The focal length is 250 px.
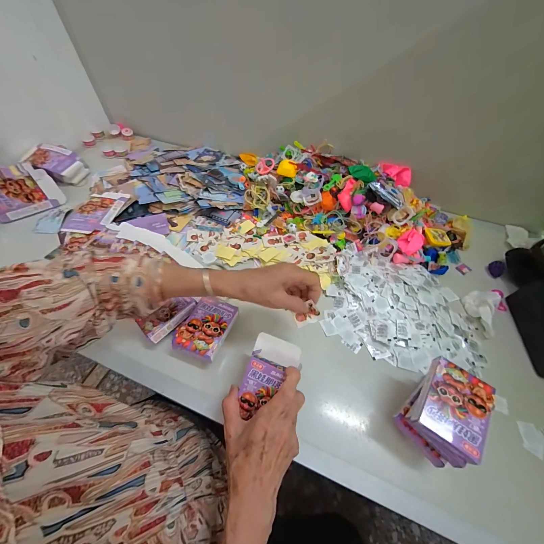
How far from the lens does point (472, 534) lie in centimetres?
28.6

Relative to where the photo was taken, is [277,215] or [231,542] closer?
[231,542]

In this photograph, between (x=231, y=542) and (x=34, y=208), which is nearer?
(x=231, y=542)

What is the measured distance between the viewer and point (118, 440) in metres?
0.241

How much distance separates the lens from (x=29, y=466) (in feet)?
0.577

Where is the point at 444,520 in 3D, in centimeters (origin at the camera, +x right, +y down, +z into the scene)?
(20.6, 29.6, 29.3)

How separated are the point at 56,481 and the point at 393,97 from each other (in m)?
0.761

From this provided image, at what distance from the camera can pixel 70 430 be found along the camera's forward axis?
20.7cm

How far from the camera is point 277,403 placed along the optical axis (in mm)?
283

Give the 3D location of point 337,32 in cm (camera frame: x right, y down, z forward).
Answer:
(10.2, -37.2, 38.2)

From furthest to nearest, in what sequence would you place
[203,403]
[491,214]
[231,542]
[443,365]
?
[491,214]
[203,403]
[443,365]
[231,542]

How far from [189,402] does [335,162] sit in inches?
22.70

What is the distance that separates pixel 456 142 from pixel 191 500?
2.790 ft

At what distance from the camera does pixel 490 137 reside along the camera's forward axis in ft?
1.839

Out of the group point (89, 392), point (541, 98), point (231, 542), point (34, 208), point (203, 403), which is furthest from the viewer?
point (34, 208)

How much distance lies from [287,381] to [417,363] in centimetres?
24.5

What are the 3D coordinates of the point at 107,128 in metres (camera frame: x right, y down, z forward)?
(-0.545, -0.476, 0.817)

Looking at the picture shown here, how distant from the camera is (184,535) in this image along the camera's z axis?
0.259 m

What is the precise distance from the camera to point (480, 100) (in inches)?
20.28

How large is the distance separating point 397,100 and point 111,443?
74.6cm

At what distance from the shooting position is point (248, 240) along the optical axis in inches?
21.33

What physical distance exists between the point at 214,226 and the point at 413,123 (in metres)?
0.521

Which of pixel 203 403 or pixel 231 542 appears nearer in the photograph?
pixel 231 542
